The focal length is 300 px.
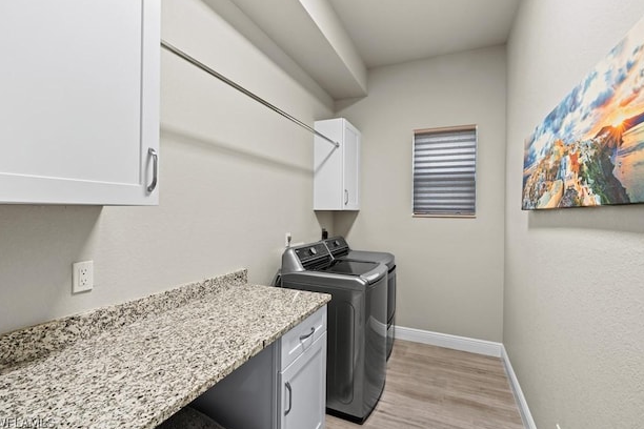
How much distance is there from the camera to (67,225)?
1075mm

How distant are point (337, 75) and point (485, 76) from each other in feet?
4.62

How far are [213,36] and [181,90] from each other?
17.8 inches

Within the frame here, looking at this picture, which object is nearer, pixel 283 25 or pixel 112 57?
pixel 112 57

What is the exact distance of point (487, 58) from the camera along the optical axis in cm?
284

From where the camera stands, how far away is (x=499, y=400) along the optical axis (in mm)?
2174

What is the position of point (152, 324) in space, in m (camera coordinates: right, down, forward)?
(-0.71, 0.46, 1.25)

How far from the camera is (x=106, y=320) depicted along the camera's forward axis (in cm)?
117

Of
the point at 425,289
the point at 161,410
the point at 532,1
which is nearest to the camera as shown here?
the point at 161,410

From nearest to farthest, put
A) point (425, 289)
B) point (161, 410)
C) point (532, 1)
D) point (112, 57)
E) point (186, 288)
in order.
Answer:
point (161, 410) → point (112, 57) → point (186, 288) → point (532, 1) → point (425, 289)

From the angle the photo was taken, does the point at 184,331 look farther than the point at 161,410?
Yes

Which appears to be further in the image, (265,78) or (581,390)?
(265,78)

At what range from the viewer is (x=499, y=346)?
2.82 meters

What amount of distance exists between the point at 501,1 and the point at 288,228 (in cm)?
234

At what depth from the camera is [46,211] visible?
102 centimetres

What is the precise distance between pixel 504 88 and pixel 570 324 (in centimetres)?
237

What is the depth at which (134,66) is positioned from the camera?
0.95 m

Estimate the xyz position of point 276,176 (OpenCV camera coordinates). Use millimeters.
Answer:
(-355, -297, 2319)

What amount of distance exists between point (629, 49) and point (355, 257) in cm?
232

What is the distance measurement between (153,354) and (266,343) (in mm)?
372

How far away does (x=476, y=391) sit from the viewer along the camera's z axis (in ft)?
7.46

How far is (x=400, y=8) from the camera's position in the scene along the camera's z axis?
7.57 ft

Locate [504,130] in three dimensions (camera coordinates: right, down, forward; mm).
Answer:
(1688, -774, 2792)
